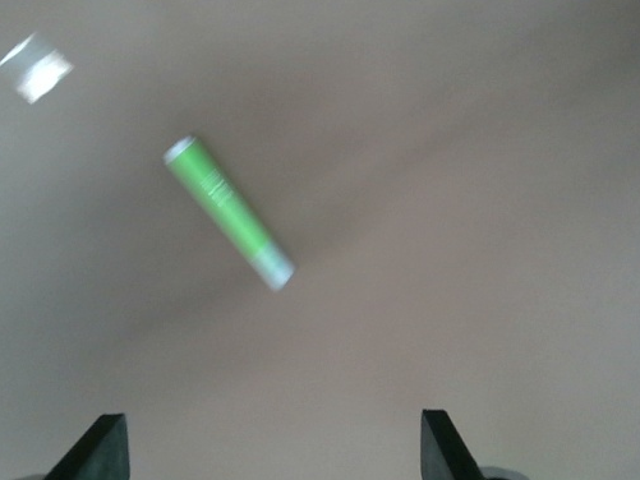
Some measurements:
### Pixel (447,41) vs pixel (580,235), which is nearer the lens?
pixel (447,41)

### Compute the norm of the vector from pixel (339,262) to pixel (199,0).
Around 212mm, point to point.

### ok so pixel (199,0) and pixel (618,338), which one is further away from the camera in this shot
Pixel (618,338), it's more distant.

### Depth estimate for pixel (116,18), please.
It's 303mm away.

